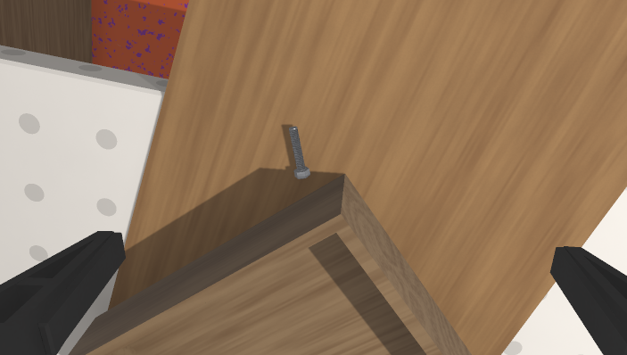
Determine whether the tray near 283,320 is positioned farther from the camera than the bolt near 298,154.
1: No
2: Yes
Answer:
2
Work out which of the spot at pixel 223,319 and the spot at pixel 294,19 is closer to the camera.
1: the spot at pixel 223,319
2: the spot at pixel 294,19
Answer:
2
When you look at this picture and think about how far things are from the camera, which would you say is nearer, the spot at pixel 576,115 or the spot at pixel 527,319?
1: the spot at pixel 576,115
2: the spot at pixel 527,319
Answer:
1
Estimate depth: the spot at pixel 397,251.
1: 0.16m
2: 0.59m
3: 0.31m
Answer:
3
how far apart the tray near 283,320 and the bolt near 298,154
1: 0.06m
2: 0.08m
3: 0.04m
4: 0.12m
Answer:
4
